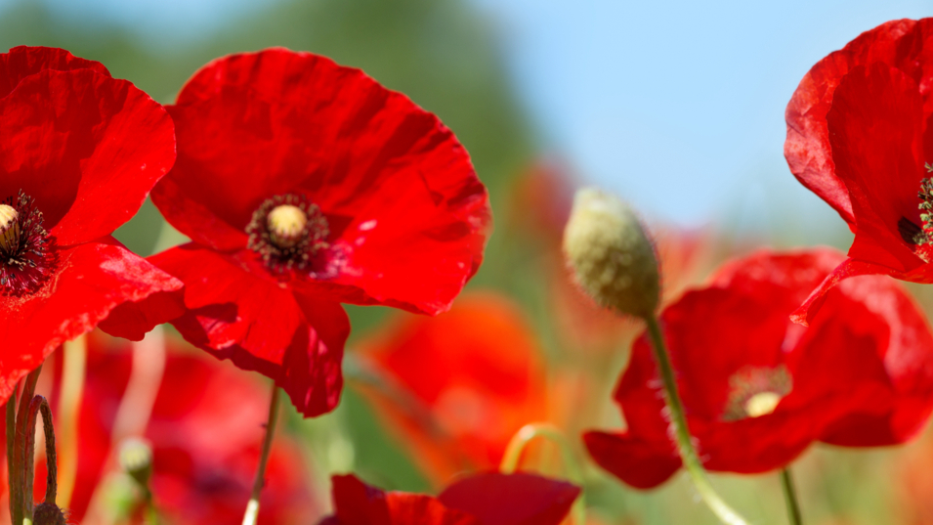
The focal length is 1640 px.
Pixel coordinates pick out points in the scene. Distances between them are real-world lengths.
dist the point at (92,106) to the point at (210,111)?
29 mm or so.

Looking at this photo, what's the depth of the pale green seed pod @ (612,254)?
273 mm from the camera.

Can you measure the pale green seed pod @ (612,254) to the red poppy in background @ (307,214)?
Roughly 54 mm in a straight line.

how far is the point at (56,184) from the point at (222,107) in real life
34 mm or so.

